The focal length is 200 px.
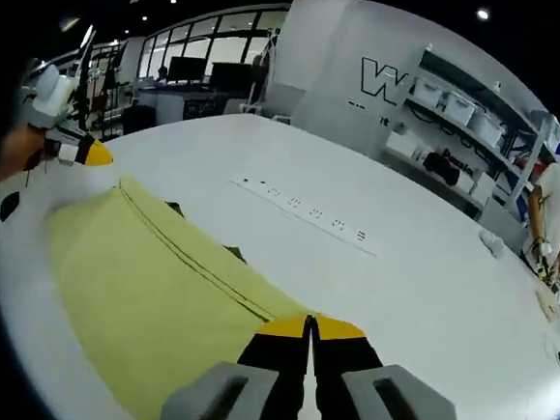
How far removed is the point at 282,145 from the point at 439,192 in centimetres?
208.0

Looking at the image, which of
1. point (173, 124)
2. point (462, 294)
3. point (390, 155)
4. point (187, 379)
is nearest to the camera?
point (187, 379)

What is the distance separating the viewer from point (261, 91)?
212.4cm

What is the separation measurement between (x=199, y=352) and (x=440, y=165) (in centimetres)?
200.7

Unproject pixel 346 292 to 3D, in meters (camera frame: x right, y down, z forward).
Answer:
(0.076, 0.095, 0.214)

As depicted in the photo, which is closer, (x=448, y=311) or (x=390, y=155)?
(x=448, y=311)

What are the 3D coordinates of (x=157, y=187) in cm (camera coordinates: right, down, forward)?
(-20.7, -4.0, 29.9)

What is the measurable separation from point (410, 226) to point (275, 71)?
2373 mm

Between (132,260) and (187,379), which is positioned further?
(132,260)

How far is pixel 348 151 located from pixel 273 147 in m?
0.367

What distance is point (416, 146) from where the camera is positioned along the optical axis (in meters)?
1.462

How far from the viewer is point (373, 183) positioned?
529mm

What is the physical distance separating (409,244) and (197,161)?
1.491 ft

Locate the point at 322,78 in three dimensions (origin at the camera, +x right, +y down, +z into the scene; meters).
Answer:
(0.445, -1.536, 1.982)

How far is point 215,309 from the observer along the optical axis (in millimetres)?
157

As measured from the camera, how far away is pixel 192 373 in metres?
0.106

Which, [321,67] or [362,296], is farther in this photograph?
[321,67]

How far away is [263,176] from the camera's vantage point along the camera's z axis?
0.404 meters

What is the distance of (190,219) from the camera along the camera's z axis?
0.258 m

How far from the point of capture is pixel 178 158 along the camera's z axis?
399 millimetres

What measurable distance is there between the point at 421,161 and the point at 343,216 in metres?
1.694

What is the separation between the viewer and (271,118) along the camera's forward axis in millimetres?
2133

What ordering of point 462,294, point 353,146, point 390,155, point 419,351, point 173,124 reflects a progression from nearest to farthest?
point 419,351
point 462,294
point 173,124
point 353,146
point 390,155
